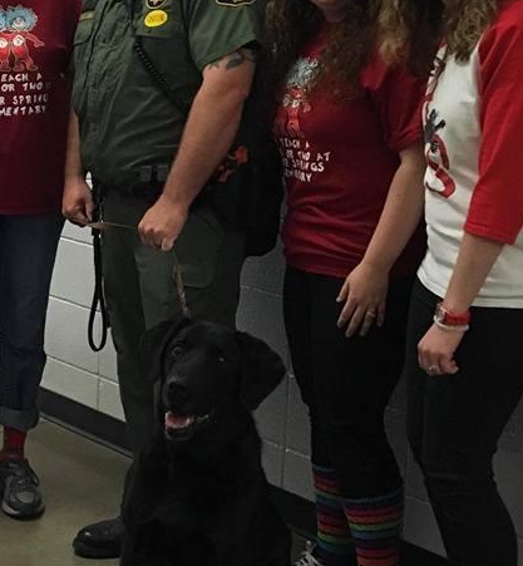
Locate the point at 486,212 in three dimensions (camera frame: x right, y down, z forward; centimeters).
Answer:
(36, -11, 178)

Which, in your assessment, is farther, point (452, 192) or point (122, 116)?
point (122, 116)

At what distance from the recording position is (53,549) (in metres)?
2.62

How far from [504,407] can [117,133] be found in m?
0.98

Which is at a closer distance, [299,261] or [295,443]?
[299,261]

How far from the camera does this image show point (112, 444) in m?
3.24

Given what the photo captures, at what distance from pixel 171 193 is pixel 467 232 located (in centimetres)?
67

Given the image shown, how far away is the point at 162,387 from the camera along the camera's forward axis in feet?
6.53

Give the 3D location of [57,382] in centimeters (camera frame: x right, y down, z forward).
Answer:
(-64, 31, 340)

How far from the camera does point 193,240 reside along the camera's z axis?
2.31m

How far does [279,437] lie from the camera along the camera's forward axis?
9.17 feet

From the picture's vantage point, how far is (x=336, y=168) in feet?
7.12

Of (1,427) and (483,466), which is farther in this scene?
(1,427)

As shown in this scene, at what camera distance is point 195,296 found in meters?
2.32

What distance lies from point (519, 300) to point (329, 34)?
2.17 ft

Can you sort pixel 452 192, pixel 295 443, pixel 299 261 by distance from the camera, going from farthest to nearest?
pixel 295 443, pixel 299 261, pixel 452 192

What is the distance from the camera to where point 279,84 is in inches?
88.6

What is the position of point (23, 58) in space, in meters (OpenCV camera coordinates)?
(-0.56, -0.53, 2.54)

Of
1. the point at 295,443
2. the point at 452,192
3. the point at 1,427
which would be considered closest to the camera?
the point at 452,192

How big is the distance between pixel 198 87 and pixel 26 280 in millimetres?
759

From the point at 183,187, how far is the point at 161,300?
10.3 inches

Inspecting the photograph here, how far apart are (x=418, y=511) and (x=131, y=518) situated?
2.59 feet

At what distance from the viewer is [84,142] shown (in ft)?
7.99
